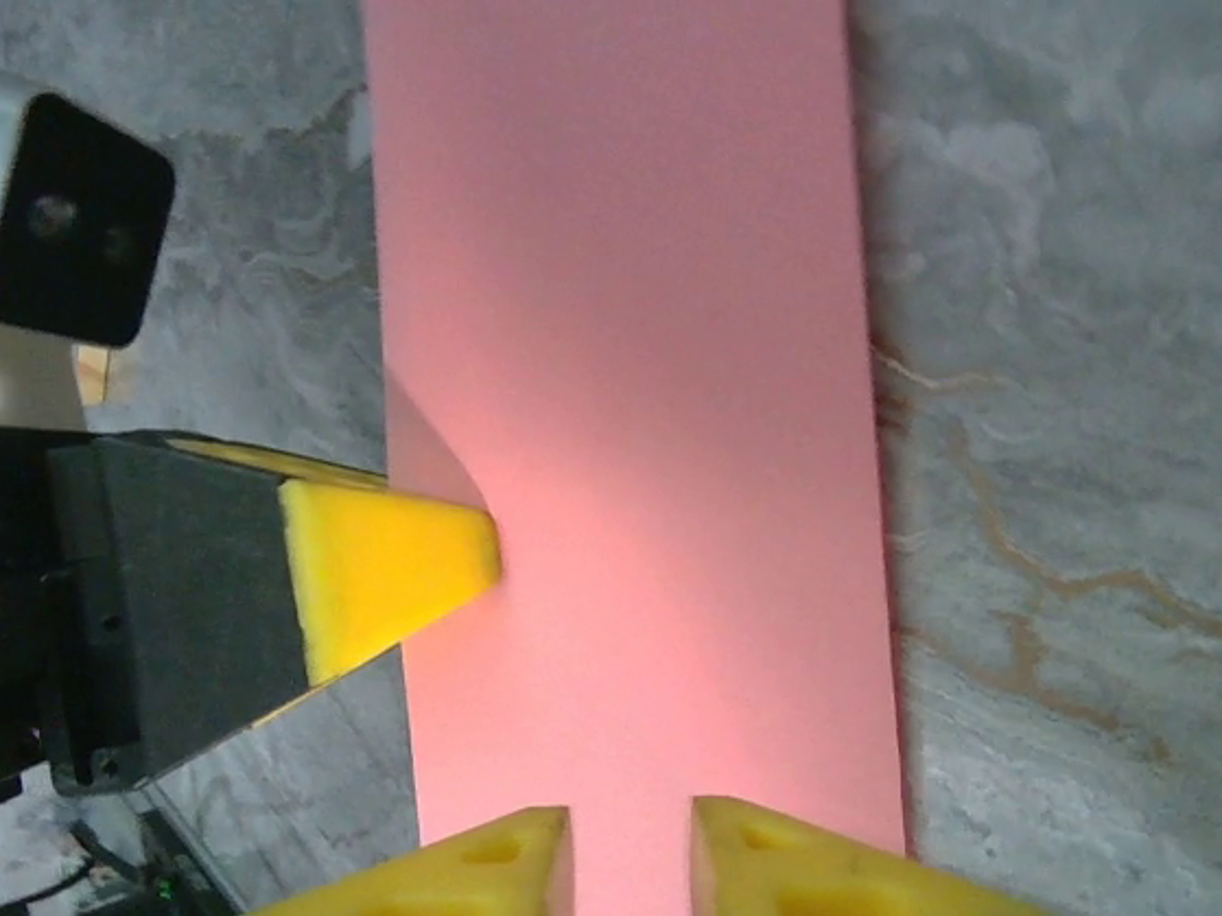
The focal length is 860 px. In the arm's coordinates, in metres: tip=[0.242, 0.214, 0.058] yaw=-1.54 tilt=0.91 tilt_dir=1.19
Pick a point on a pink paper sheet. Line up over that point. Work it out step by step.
Pink paper sheet: pixel (617, 206)
Spot straight below the gripper: (868, 737)
Offset right in the picture ≈ -0.046 m
Offset up in the picture ≈ 0.081 m
Picture right, in the arm's axes = (cos(yaw), sin(yaw)) = (cos(-1.54), sin(-1.54)) = (0.031, -1.000)
Picture up, in the arm's axes = (-sin(yaw), cos(yaw)) = (1.000, 0.031)
Move = offset right × picture right + offset up × picture up = -0.046 × (0.031, -1.000) + 0.081 × (1.000, 0.031) = (0.080, 0.049) m
Goal = tip + move = (0.242, 0.214) + (0.080, 0.049) = (0.322, 0.263) m
Distance to move = √(0.080² + 0.049²) = 0.094 m
Lined up before moving (within 0.02 m)? 0.094 ≥ 0.02, so no
